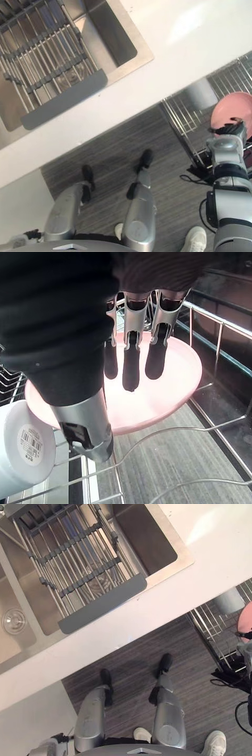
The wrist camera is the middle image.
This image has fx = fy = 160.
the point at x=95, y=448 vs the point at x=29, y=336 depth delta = 3.8 cm
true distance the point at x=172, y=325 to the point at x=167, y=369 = 9.6 cm
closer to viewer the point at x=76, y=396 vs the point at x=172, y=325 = the point at x=76, y=396
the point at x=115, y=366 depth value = 16.5 cm
